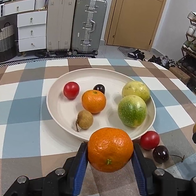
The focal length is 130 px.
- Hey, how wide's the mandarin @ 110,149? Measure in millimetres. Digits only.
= 39
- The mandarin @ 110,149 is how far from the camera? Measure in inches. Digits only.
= 3.9
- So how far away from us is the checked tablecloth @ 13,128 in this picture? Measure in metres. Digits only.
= 0.176
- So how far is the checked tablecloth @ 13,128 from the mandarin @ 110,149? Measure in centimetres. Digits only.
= 17.9
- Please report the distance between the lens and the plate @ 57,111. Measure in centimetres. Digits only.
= 21.1
